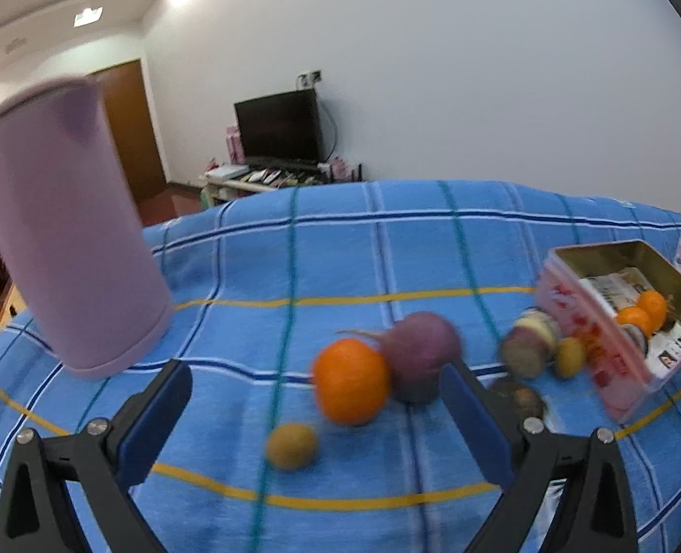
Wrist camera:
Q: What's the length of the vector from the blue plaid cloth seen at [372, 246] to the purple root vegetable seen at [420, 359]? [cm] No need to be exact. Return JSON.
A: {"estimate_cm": 14}
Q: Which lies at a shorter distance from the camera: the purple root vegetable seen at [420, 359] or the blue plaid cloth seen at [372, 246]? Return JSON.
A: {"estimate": "purple root vegetable"}
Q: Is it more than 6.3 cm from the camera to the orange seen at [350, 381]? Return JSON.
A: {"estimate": true}
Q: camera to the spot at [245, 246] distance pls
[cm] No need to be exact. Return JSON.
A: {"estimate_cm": 27}
